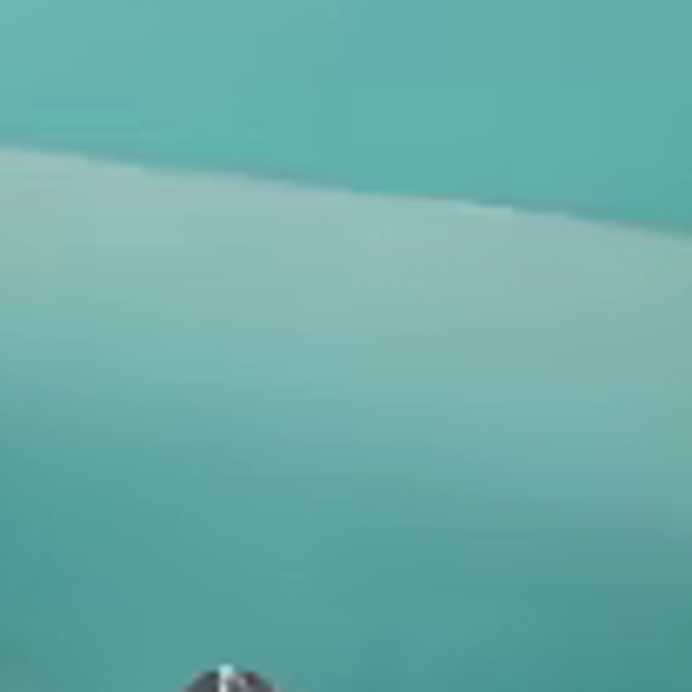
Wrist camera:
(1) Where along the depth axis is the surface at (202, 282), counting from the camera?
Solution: 73.5 cm
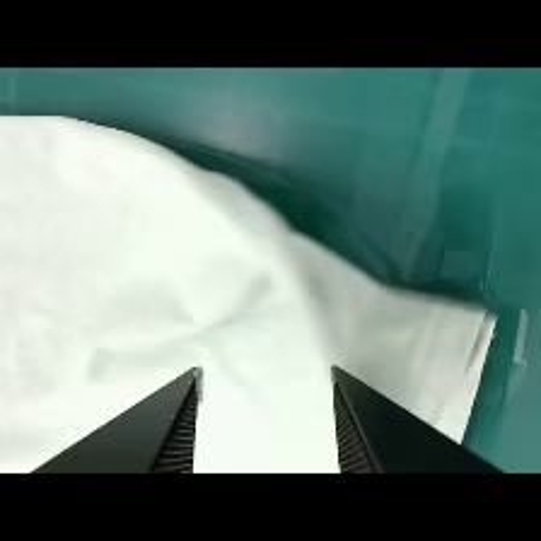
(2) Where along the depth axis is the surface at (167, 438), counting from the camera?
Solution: 12.9 cm
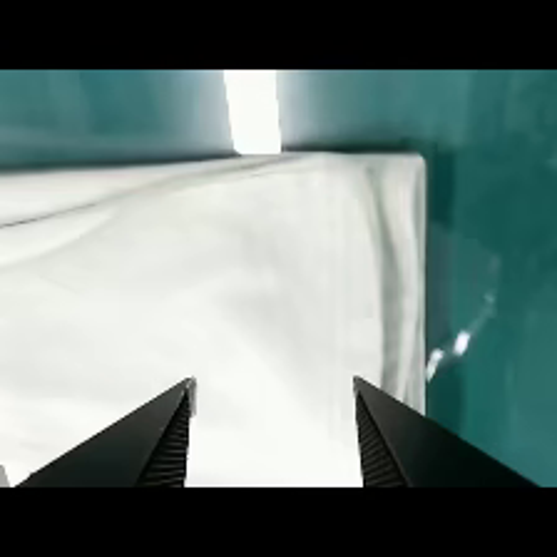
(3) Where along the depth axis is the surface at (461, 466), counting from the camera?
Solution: 11.5 cm
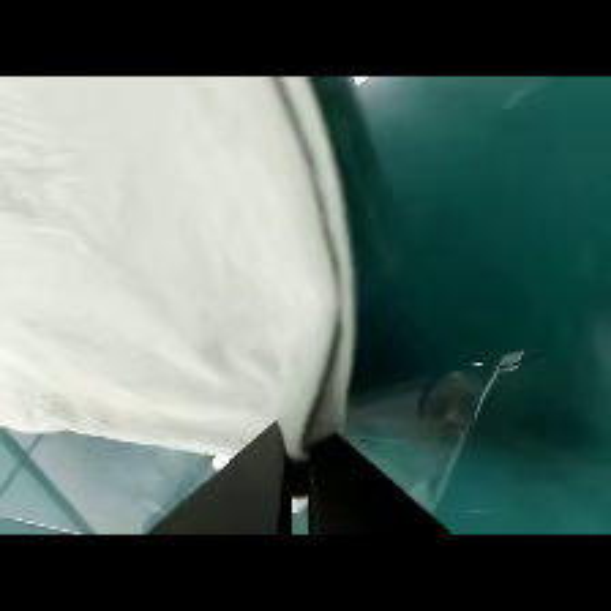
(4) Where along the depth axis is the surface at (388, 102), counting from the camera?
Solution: 13.3 cm
